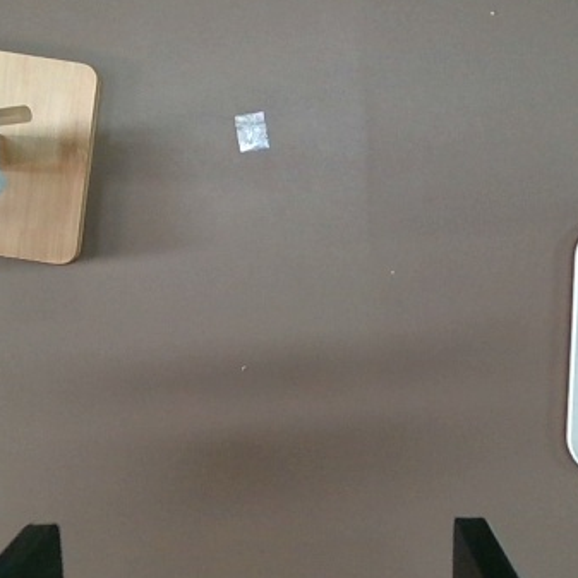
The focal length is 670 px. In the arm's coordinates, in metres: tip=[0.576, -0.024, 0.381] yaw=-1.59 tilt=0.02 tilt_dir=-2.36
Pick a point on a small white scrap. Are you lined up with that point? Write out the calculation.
Small white scrap: at (251, 124)
Spot straight below the gripper: (284, 311)
Offset right in the image ~ -0.023 m
Offset up in the image ~ 0.154 m
Image right, in the arm's axes = (cos(yaw), sin(yaw)) = (cos(-1.59), sin(-1.59)) = (-0.019, -1.000)
Image up, in the arm's axes = (-sin(yaw), cos(yaw)) = (1.000, -0.019)
Move = offset right * image right + offset up * image up = -0.023 * (-0.019, -1.000) + 0.154 * (1.000, -0.019) = (0.154, 0.020) m
Target = tip + move = (0.576, -0.024) + (0.154, 0.020) = (0.730, -0.004) m
Length of the move = sqrt(0.154**2 + 0.020**2) = 0.155 m
Lined up (within 0.02 m)? 0.155 >= 0.02, so no
